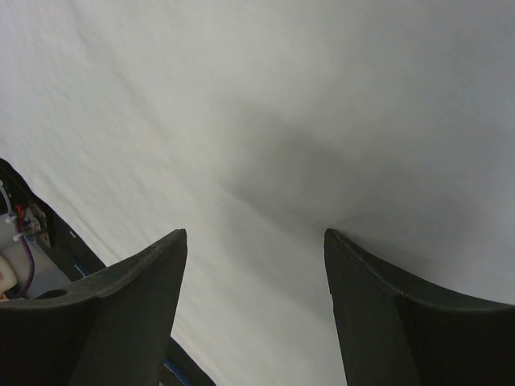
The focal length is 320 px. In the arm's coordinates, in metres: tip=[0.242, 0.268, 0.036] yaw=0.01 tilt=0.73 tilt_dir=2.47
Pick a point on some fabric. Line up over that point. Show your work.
Fabric: pixel (254, 125)
Going straight down, the gripper lands at: (278, 219)
Error right in the image ~ -0.014 m
Error up in the image ~ 0.048 m
Image right, in the arm's axes = (cos(yaw), sin(yaw)) = (cos(0.01), sin(0.01)) = (1.000, 0.010)
Image up, in the arm's axes = (-sin(yaw), cos(yaw)) = (-0.010, 1.000)
Move = error right * image right + error up * image up = -0.014 * (1.000, 0.010) + 0.048 * (-0.010, 1.000) = (-0.014, 0.048) m
Goal = tip + move = (0.242, 0.268) + (-0.014, 0.048) = (0.228, 0.316) m
Length of the move = sqrt((-0.014)**2 + 0.048**2) = 0.050 m
Lined up already (within 0.02 m)? 0.050 >= 0.02, so no
